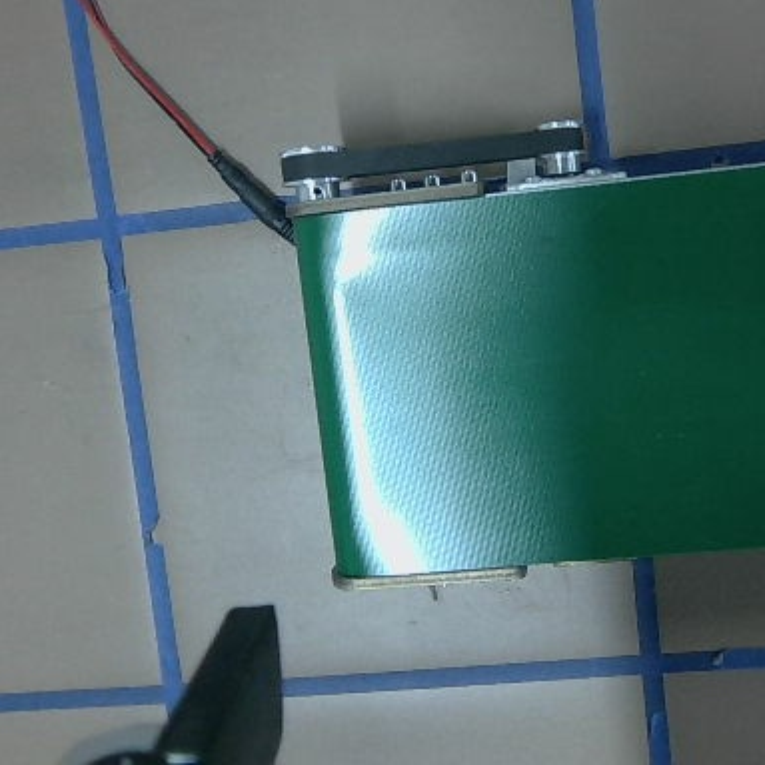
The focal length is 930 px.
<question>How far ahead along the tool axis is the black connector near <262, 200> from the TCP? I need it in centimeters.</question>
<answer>28.5cm</answer>
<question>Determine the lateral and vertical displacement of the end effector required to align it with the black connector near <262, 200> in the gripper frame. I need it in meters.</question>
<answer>0.119m to the left, 0.067m up</answer>
